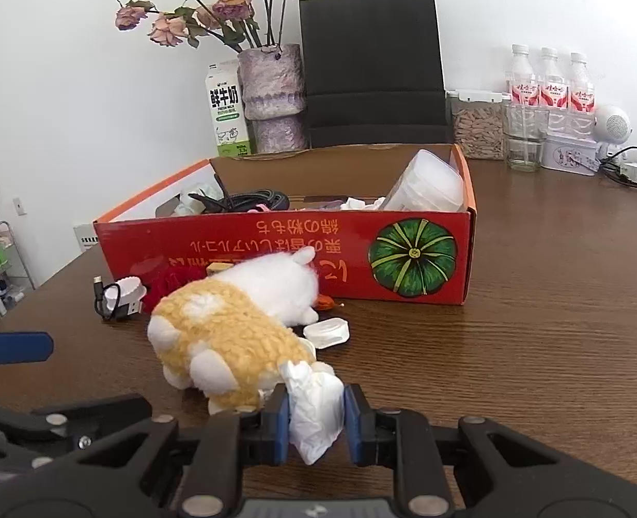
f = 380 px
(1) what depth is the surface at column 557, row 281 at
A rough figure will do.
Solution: 27 centimetres from the camera.
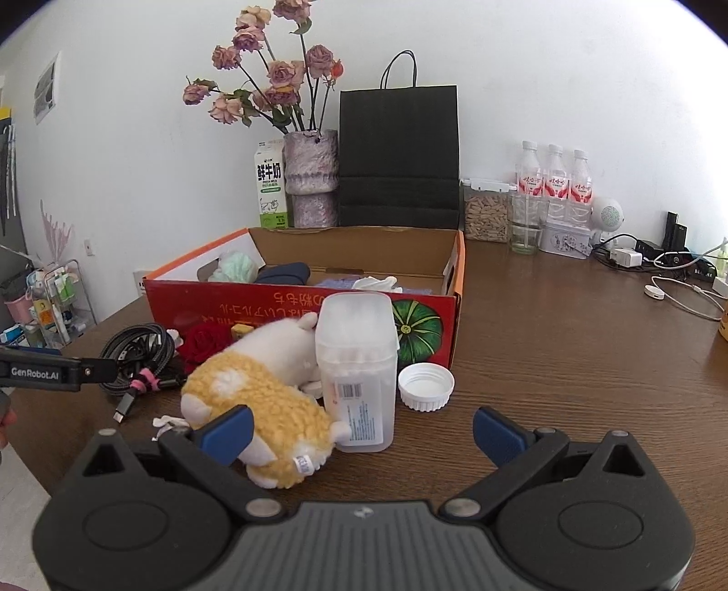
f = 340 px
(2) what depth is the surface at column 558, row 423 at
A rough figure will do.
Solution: 21 centimetres from the camera.
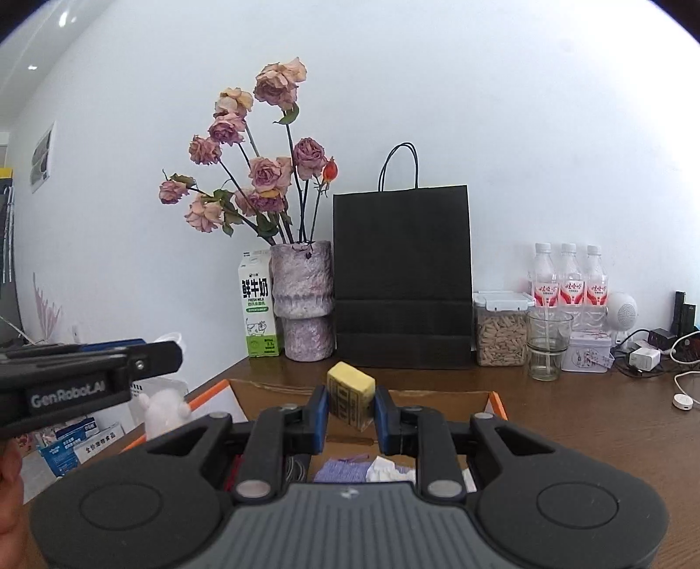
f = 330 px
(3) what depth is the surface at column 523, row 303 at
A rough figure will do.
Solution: 52 centimetres from the camera.
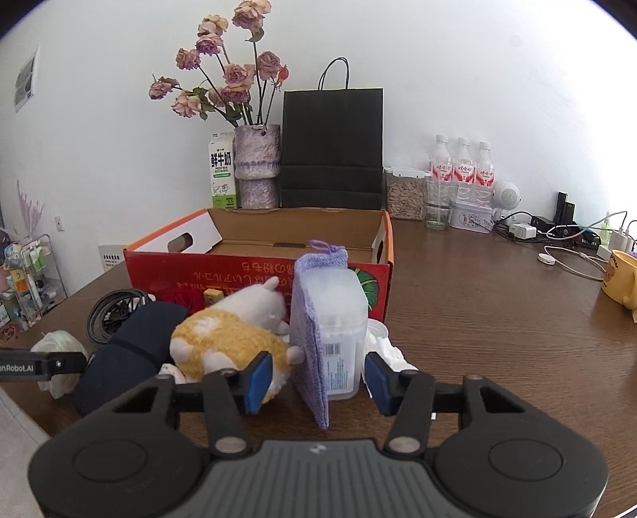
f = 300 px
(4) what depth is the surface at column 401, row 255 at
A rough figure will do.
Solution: 49 centimetres from the camera.
